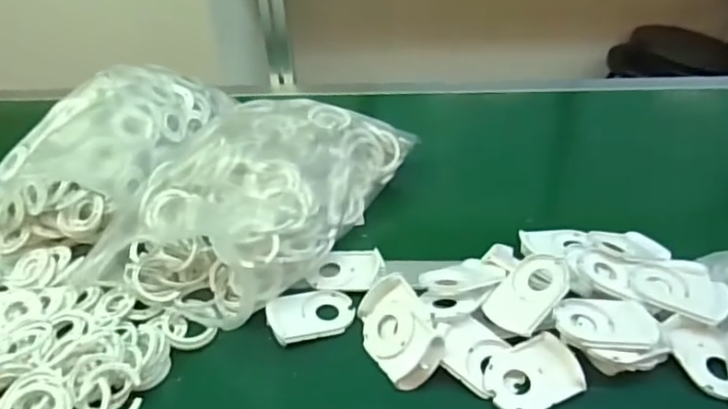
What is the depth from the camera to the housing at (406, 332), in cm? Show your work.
Edge pixels: (367, 291), (428, 378)
Physical size across the view ≈ 9.8 cm
Size in the image = √((428 - 367)² + (378 - 291)²) = 106 px
Focal length ≈ 590 px
Distance = focal length × physical size / size in the image = 590 × 9.8 / 106 = 54.5 cm
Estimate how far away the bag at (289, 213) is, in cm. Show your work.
Edge pixels: (144, 299), (357, 113)
Physical size across the view ≈ 32.0 cm
Size in the image = √((357 - 144)² + (299 - 113)²) = 283 px
Distance = focal length × physical size / size in the image = 590 × 32.0 / 283 = 66.7 cm
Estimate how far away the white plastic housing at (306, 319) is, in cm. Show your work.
Edge pixels: (266, 321), (352, 302)
Physical size across the view ≈ 8.6 cm
Size in the image = √((352 - 266)² + (321 - 302)²) = 88 px
Distance = focal length × physical size / size in the image = 590 × 8.6 / 88 = 57.7 cm
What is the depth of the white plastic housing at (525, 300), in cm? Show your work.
Edge pixels: (558, 258), (499, 327)
Physical size across the view ≈ 8.4 cm
Size in the image = √((558 - 499)² + (327 - 258)²) = 91 px
Distance = focal length × physical size / size in the image = 590 × 8.4 / 91 = 54.5 cm
